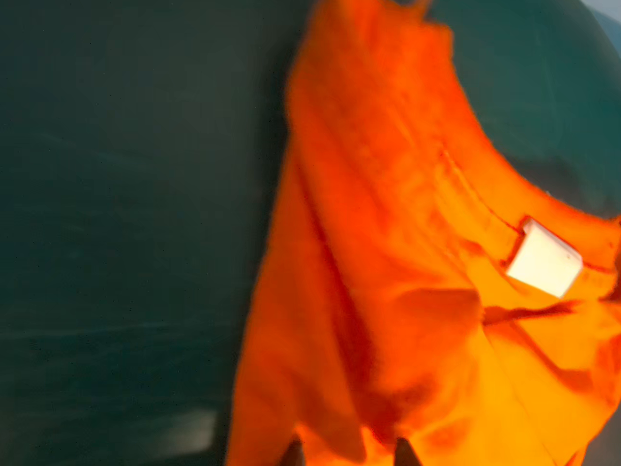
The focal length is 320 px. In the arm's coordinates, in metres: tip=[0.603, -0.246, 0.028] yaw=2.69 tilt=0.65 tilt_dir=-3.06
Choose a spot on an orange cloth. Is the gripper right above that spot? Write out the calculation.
Orange cloth: at (495, 430)
Spot straight below the gripper: (347, 440)
Gap right in the image ≈ 0.076 m
Gap up in the image ≈ -0.028 m (measured parallel to the ground, though from here the point appears above the landing spot)
Image right, in the arm's axes = (cos(yaw), sin(yaw)) = (cos(2.69), sin(2.69)) = (-0.900, 0.436)
Image up, in the arm's axes = (-sin(yaw), cos(yaw)) = (-0.436, -0.900)
Move = gap right × image right + gap up × image up = 0.076 × (-0.900, 0.436) + (-0.028) × (-0.436, -0.900) = (-0.056, 0.058) m
Goal = tip + move = (0.603, -0.246) + (-0.056, 0.058) = (0.547, -0.188) m
Distance to move = √((-0.056)² + 0.058²) = 0.081 m
Lined up (within 0.02 m)? 0.081 ≥ 0.02, so no
